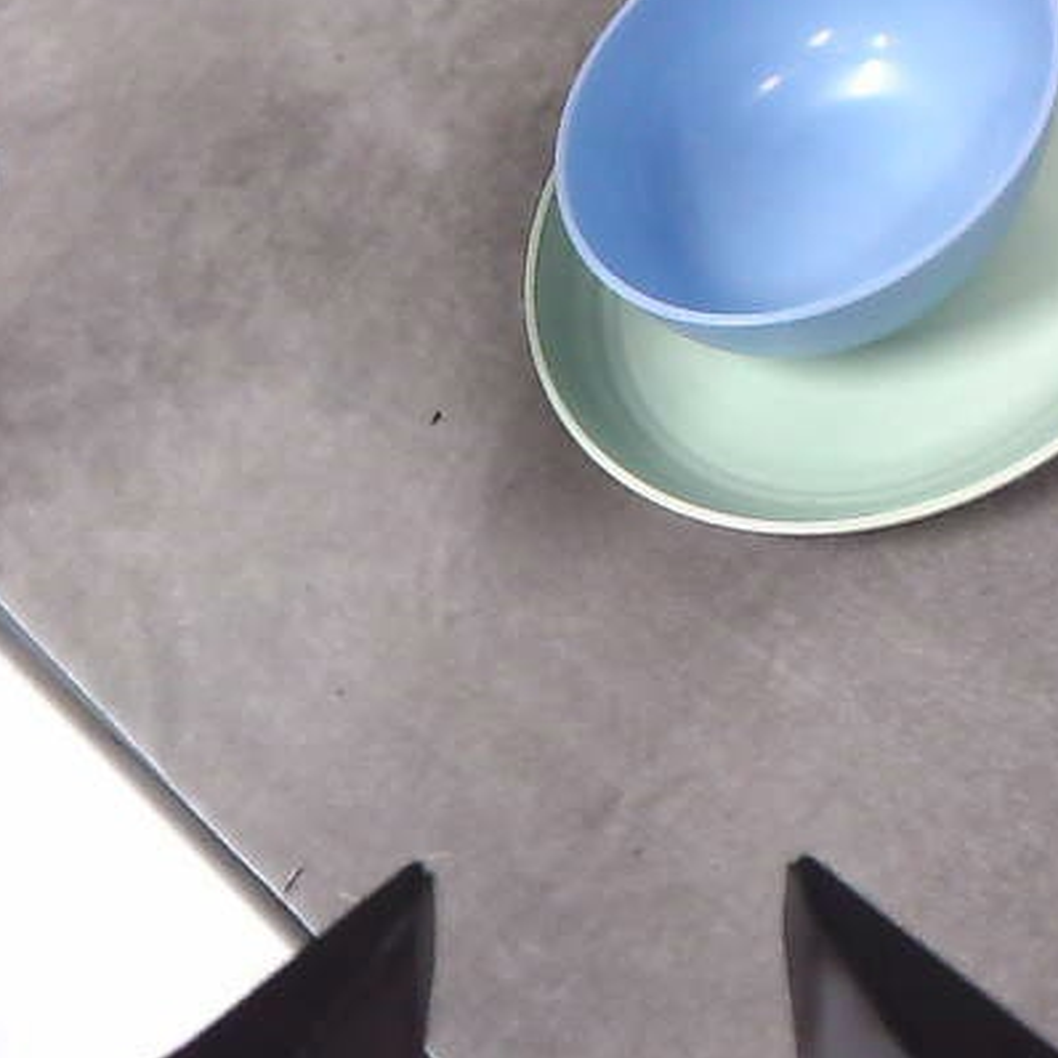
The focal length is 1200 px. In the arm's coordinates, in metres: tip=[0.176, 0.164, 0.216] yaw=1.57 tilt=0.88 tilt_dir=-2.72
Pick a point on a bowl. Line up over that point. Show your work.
Bowl: at (806, 136)
Going straight down, the gripper lands at: (957, 1038)
Offset right in the picture ≈ -0.013 m
Offset up in the picture ≈ 0.260 m
Picture right, in the arm's axes = (cos(yaw), sin(yaw)) = (cos(1.57), sin(1.57)) = (0.001, 1.000)
Picture up, in the arm's axes = (-sin(yaw), cos(yaw)) = (-1.000, 0.001)
Move = offset right × picture right + offset up × picture up = -0.013 × (0.001, 1.000) + 0.260 × (-1.000, 0.001) = (-0.260, -0.013) m
Target = tip + move = (0.176, 0.164) + (-0.260, -0.013) = (-0.084, 0.151) m
Length of the move = √((-0.260)² + (-0.013)²) = 0.260 m
Lined up to begin with (within 0.02 m)? 0.260 ≥ 0.02, so no
